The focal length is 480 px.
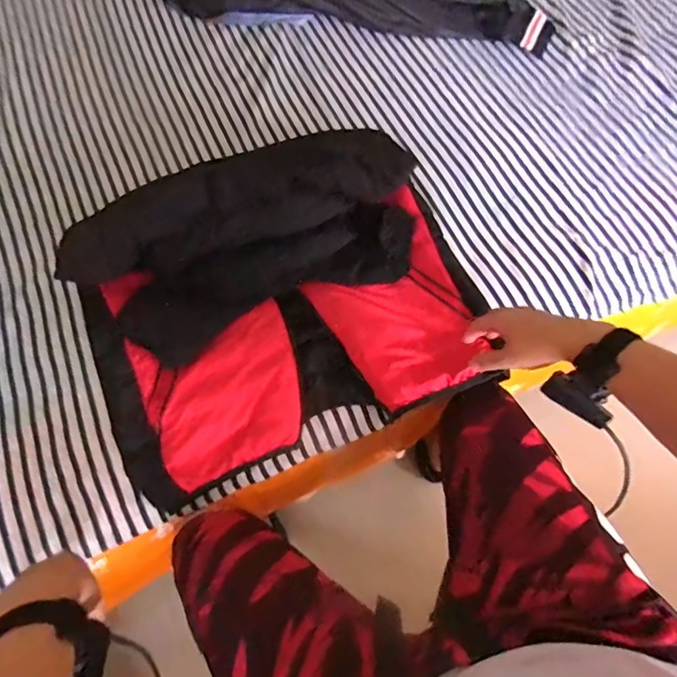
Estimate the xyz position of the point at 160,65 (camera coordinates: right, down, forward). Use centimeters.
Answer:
(-33.8, -51.9, 90.3)

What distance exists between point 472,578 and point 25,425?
59.4 cm

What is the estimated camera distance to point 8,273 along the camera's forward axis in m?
0.754

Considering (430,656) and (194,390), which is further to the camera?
(194,390)

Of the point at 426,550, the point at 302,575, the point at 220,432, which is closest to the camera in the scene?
the point at 302,575

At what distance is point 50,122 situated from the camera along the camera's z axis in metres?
0.867

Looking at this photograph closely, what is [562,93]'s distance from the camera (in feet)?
2.836

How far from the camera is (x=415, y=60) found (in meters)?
0.907

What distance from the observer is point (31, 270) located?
758mm

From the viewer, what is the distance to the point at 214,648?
0.473 m

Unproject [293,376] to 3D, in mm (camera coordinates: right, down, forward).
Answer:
(-60, 51, 638)

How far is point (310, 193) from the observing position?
0.654 m

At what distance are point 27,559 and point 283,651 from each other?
33.6cm

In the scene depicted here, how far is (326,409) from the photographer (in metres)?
0.638

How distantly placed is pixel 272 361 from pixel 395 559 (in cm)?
56.3

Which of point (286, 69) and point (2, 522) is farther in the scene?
point (286, 69)

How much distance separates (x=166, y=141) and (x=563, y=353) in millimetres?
746

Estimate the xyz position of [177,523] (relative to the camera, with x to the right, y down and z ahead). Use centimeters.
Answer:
(-20.3, 23.4, 60.1)

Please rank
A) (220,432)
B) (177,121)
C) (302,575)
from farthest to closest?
(177,121)
(220,432)
(302,575)

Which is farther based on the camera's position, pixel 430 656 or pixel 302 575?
pixel 302 575

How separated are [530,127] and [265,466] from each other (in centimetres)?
72.1

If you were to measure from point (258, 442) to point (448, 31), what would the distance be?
2.704 ft

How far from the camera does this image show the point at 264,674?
0.451m
